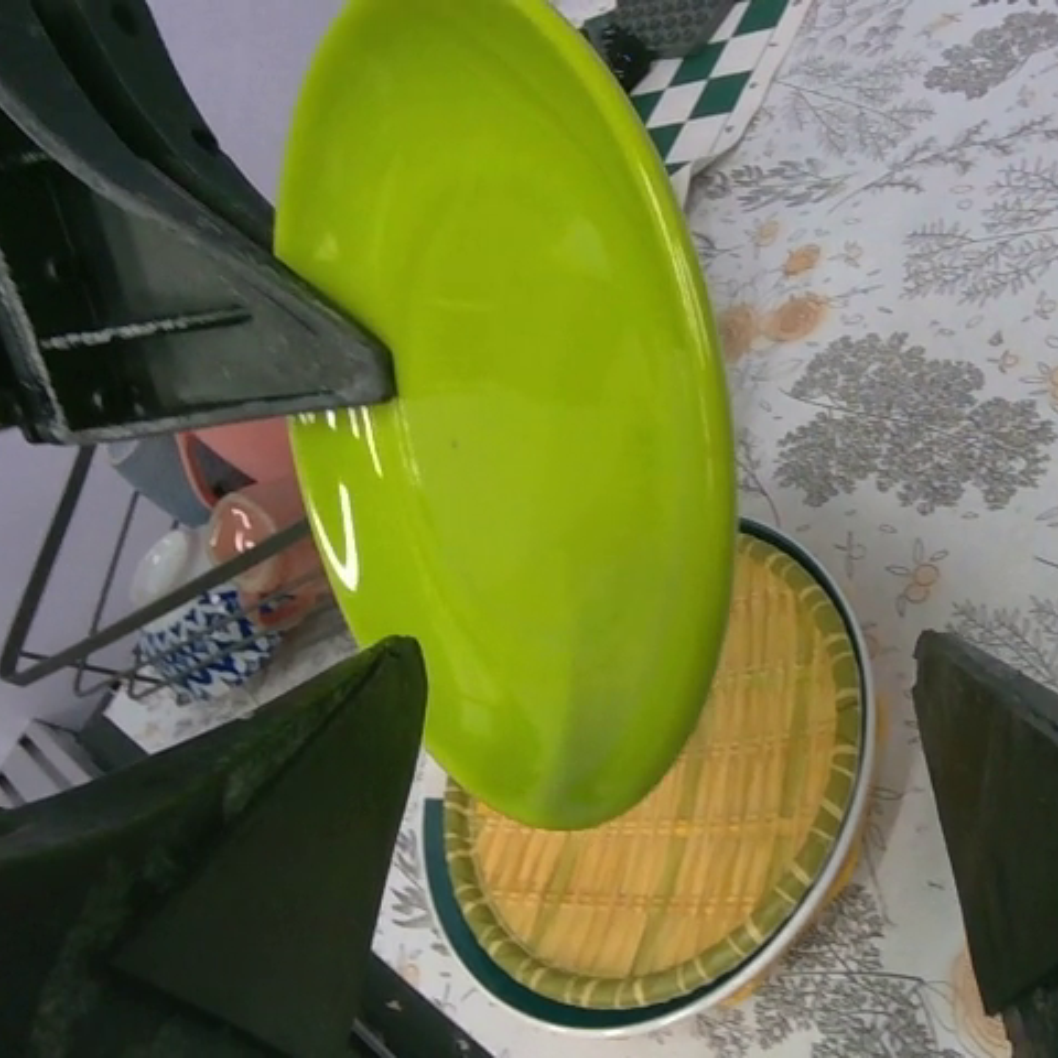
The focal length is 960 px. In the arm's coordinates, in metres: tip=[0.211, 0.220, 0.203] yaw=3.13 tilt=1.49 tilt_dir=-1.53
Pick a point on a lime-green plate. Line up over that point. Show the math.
Lime-green plate: at (516, 494)
Going straight down, the gripper lands at: (667, 657)
Error right in the image ≈ -0.034 m
Error up in the image ≈ 0.045 m
Image right, in the arm's axes = (cos(yaw), sin(yaw)) = (cos(3.13), sin(3.13)) = (-1.000, 0.012)
Image up, in the arm's axes = (-sin(yaw), cos(yaw)) = (-0.012, -1.000)
Move = error right × image right + error up × image up = -0.034 × (-1.000, 0.012) + 0.045 × (-0.012, -1.000) = (0.033, -0.045) m
Target = tip + move = (0.211, 0.220) + (0.033, -0.045) = (0.244, 0.175) m
Distance to move = √(0.033² + (-0.045)²) = 0.056 m
Lined up before the move (within 0.02 m)? 0.056 ≥ 0.02, so no
